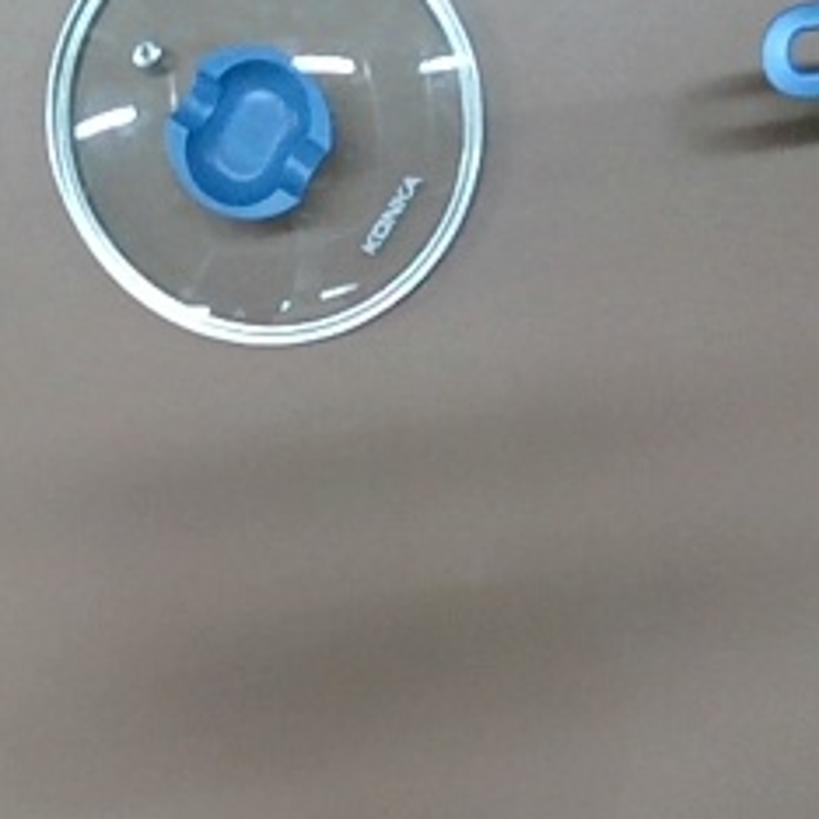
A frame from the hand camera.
How wide do my fingers need to spread to hold the blue knob? In centimetres, please. 5.3
What's the depth to the blue knob? In centimetres, please. 49.6
